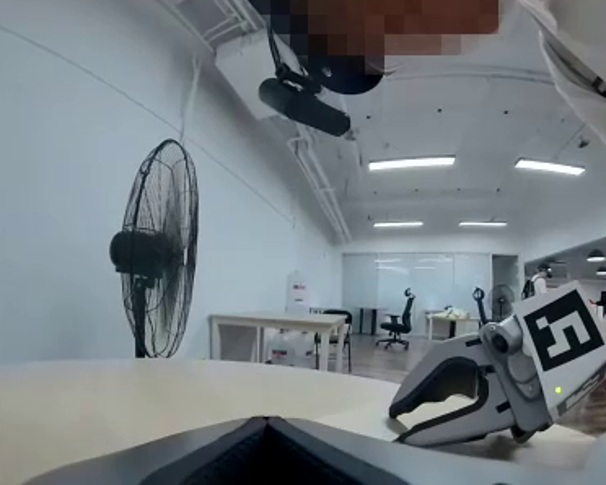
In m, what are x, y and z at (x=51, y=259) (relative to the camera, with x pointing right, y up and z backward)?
(-1.142, -0.019, -0.791)

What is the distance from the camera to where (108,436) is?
0.149 m

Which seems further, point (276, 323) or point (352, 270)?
point (352, 270)

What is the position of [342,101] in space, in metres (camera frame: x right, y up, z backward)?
(0.462, 1.557, -2.659)

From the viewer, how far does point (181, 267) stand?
0.831 m

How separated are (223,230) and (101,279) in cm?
124.1

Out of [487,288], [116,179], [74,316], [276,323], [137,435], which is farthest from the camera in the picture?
[487,288]

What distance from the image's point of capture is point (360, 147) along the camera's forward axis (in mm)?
4606

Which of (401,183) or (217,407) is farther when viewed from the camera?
(401,183)

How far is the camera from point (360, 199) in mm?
6095

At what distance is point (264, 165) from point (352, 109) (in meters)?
1.651

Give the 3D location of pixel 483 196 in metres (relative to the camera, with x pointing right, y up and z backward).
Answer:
(4.478, 1.298, -5.721)

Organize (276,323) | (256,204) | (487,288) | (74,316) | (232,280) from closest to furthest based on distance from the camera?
1. (74,316)
2. (276,323)
3. (232,280)
4. (256,204)
5. (487,288)

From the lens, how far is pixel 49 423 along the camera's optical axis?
0.436 ft

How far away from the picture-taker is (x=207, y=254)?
192.9 cm

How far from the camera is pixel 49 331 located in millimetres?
711

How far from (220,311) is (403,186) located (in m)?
5.297

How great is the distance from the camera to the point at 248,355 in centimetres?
238.1

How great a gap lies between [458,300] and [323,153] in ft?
14.393

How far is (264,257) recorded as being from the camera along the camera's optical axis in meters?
2.945

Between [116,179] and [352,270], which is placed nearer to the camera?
[116,179]

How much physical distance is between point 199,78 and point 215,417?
2.641 metres

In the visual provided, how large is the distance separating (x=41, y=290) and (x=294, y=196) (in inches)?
146.71
